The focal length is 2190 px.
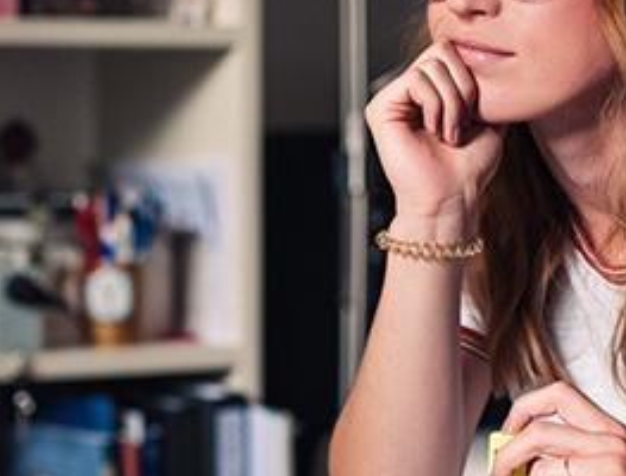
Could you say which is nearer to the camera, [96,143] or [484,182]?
[484,182]

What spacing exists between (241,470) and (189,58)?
25.5 inches

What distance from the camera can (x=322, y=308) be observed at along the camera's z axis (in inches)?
148

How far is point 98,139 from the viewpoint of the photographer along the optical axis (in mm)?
3679

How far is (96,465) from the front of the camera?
10.6ft

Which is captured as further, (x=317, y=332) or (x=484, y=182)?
(x=317, y=332)

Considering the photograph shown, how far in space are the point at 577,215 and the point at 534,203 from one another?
0.04 meters

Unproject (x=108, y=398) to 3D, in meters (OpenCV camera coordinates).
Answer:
(-0.31, 0.24, 3.32)

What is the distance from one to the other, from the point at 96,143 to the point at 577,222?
1.85 metres

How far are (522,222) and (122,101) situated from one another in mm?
1751

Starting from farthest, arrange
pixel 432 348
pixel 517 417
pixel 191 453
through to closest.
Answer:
pixel 191 453 > pixel 432 348 > pixel 517 417

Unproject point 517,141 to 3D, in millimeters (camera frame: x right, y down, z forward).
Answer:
(182, -86, 1951)

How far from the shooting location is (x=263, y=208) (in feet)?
11.9

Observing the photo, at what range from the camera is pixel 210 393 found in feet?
10.9

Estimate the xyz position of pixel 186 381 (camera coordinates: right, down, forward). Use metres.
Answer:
(-0.20, 0.22, 3.41)

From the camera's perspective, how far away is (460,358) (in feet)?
6.03

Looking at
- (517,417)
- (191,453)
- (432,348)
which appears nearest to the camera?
(517,417)

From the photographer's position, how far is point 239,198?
330 centimetres

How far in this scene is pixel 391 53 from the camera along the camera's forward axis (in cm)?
387

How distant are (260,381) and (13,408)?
391 millimetres

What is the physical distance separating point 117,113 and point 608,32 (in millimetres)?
1889

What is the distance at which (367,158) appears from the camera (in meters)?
3.39

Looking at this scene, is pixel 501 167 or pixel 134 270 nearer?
pixel 501 167
